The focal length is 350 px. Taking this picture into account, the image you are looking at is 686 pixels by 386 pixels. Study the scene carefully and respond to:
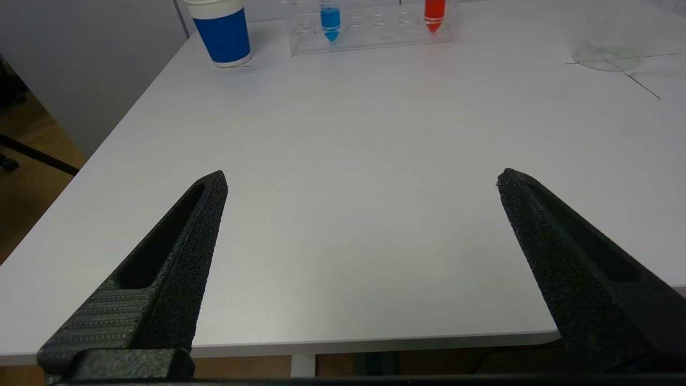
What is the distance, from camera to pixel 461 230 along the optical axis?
0.856 feet

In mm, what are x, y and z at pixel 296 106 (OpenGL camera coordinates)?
(-51, 99, -410)

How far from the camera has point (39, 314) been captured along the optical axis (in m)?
0.24

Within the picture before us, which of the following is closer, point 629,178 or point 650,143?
point 629,178

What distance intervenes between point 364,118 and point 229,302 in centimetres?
23.5

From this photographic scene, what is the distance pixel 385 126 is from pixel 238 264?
0.673 ft

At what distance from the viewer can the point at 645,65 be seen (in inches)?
16.09

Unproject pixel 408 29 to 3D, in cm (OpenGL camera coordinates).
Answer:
(10.1, 23.7, -50.6)

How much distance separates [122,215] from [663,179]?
0.46 m

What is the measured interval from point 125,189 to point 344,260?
22.8cm

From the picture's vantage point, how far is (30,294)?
0.833 feet

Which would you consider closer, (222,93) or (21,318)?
(21,318)

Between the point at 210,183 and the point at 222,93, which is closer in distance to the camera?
the point at 210,183

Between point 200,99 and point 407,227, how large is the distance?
1.059ft

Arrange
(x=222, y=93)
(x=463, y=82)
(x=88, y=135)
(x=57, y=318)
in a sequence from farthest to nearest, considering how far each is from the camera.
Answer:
(x=88, y=135), (x=222, y=93), (x=463, y=82), (x=57, y=318)

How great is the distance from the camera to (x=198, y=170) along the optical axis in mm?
339

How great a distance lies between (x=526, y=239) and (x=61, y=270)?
32.2cm

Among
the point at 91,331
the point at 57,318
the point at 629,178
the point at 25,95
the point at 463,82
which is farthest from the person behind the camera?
the point at 25,95

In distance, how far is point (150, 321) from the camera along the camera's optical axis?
7.0 cm

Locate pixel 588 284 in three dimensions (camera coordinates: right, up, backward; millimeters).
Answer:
(55, -21, -76)

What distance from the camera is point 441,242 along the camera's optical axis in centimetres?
25.4

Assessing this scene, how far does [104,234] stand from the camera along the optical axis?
29.0 centimetres

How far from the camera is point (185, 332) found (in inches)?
3.39
